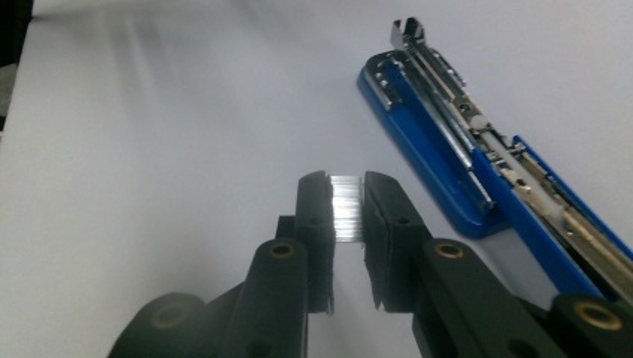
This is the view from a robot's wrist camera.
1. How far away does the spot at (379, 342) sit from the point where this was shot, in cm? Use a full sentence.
From the viewpoint of this photo, the spot at (379, 342) is 13.5 centimeters away.
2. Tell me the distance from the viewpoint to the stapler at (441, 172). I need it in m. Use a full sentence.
From the viewpoint of this photo, the stapler at (441, 172) is 0.168 meters away.
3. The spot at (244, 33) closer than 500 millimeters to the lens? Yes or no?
yes
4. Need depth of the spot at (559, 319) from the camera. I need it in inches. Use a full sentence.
Seen from the camera, the spot at (559, 319) lies at a depth of 2.2 inches.
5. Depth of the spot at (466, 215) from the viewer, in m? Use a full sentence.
Looking through the camera, the spot at (466, 215) is about 0.154 meters away.
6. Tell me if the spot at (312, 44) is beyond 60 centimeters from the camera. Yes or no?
no
